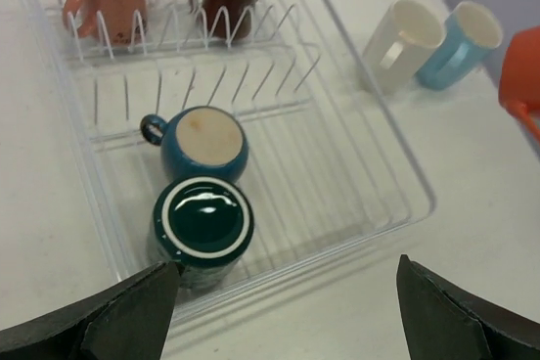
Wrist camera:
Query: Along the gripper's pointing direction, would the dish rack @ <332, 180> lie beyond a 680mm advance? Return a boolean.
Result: false
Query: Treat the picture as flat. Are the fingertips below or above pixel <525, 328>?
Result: above
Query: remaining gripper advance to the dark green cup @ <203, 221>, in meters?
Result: about 0.124m
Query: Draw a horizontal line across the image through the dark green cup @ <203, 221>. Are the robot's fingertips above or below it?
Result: below
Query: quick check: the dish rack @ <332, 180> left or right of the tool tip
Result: right
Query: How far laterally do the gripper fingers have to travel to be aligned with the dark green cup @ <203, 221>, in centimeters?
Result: left: 7.2cm
